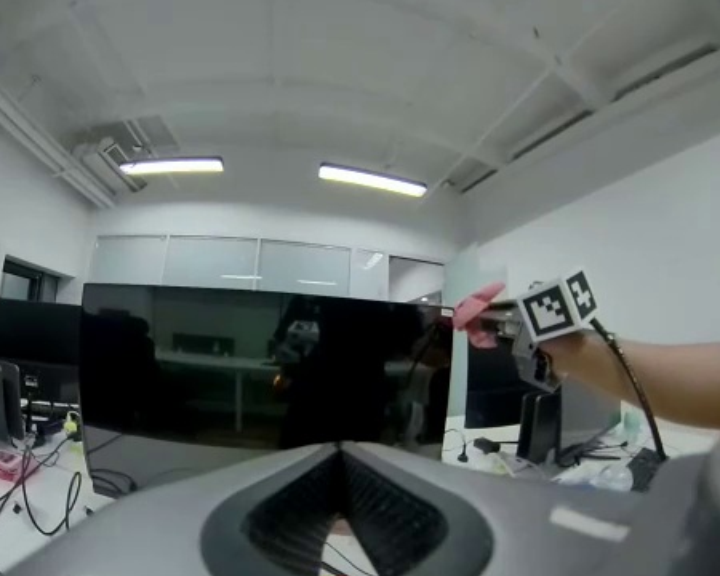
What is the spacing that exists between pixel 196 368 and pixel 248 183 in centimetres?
329.9

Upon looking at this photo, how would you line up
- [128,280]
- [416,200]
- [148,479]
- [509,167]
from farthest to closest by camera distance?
[416,200] > [509,167] > [128,280] > [148,479]

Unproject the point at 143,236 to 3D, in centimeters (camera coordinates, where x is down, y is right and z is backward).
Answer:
(-78.4, -272.2, -239.6)

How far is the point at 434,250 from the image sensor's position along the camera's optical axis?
3540 mm

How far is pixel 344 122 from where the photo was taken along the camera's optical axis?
8.715 ft

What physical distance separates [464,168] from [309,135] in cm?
221.5

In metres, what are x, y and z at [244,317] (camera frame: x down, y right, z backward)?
(0.038, -0.159, -0.305)

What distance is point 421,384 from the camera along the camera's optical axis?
1.183 feet

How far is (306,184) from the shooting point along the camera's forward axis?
315.6cm

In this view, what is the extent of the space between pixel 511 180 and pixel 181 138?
4.299m

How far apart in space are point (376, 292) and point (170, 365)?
9.609ft

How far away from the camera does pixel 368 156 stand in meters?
3.223

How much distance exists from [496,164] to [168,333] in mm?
3778

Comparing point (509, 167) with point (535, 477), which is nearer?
point (535, 477)

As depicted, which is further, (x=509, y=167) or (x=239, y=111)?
(x=509, y=167)

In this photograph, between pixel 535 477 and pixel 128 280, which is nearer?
pixel 535 477

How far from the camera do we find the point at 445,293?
338.2 cm

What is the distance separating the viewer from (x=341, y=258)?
309.8 cm

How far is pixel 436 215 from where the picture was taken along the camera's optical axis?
12.060 ft

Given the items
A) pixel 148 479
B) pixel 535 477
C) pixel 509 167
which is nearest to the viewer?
pixel 148 479

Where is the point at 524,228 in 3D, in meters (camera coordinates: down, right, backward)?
(-0.752, 1.927, -2.628)

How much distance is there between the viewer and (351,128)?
9.054 ft

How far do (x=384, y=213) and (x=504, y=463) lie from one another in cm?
324.3
